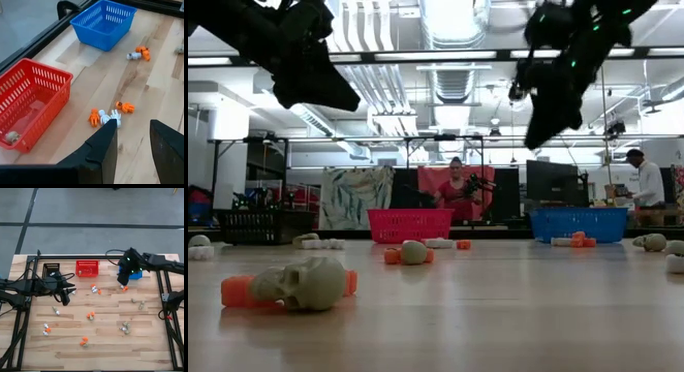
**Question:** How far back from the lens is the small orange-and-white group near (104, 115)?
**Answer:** 32.1 centimeters.

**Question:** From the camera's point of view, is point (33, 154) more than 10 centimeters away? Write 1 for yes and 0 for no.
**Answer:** 1

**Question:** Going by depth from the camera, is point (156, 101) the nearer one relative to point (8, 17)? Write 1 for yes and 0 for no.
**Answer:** 1

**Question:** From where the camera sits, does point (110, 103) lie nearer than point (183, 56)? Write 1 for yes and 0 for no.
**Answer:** 1

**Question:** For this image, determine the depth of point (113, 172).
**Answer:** 8.4 centimeters.

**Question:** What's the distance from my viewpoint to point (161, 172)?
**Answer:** 8.1 centimeters.

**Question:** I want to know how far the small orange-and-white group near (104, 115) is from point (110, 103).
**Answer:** 3.5 centimeters.

